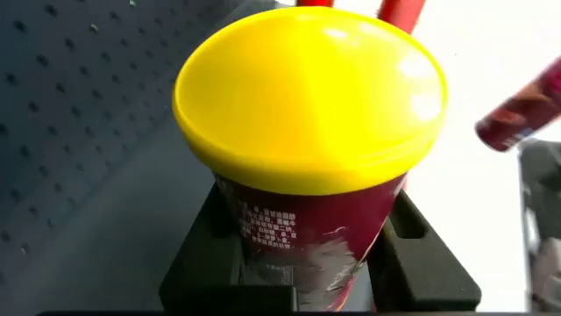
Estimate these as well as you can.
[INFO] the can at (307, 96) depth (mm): 58
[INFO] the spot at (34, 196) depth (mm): 253
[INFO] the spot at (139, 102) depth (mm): 343
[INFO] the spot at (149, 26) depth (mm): 324
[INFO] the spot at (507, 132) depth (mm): 381
